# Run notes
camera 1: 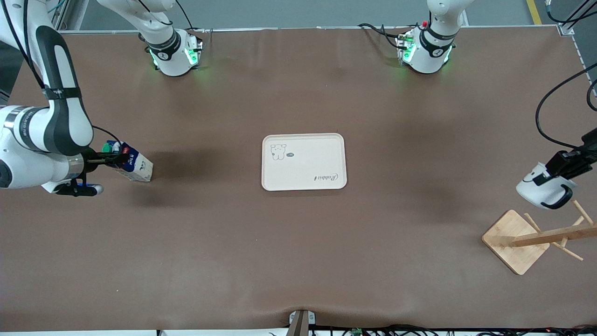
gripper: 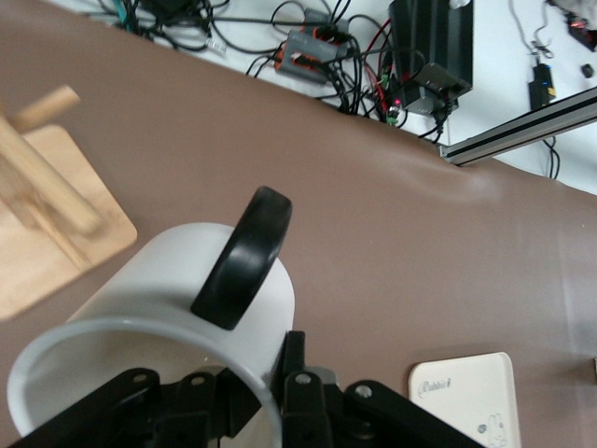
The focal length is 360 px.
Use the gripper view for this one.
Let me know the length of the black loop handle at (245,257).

4.2 centimeters

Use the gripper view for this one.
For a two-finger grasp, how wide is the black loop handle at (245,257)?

1.4 centimeters

